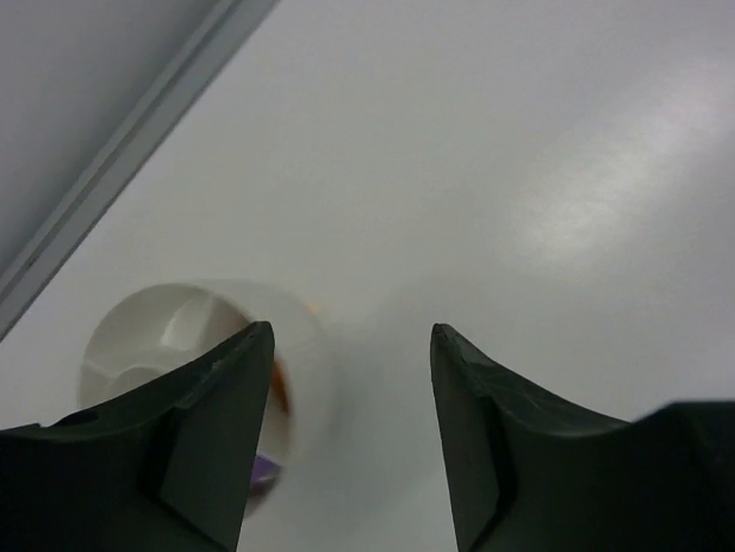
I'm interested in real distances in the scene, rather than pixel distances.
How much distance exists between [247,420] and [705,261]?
0.918 ft

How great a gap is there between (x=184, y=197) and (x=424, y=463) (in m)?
0.270

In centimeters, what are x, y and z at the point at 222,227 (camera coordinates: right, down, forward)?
(-11.2, -3.8, 36.0)

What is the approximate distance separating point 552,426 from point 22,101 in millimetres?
419

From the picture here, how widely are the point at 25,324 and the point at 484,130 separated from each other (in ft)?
1.389

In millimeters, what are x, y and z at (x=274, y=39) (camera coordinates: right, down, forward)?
(-70, -177, 348)

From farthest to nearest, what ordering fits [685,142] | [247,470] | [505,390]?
[685,142] > [247,470] > [505,390]

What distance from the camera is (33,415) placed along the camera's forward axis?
414mm

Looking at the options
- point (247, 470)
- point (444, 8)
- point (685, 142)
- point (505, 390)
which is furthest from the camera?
point (444, 8)

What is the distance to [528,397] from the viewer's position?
8.5 centimetres

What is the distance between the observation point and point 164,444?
0.075 metres

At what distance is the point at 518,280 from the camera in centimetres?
30.1

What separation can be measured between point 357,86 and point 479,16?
0.302ft

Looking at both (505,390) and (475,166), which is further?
(475,166)

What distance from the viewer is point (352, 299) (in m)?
0.332

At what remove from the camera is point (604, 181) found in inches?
11.31

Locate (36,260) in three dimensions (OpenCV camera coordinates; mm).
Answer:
(-306, -14, 427)

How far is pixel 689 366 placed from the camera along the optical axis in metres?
0.275

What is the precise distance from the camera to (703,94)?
0.273 metres

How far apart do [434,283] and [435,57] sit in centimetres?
15.2

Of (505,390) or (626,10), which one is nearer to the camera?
(505,390)

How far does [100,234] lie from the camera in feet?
1.290

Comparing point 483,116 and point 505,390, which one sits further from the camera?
point 483,116
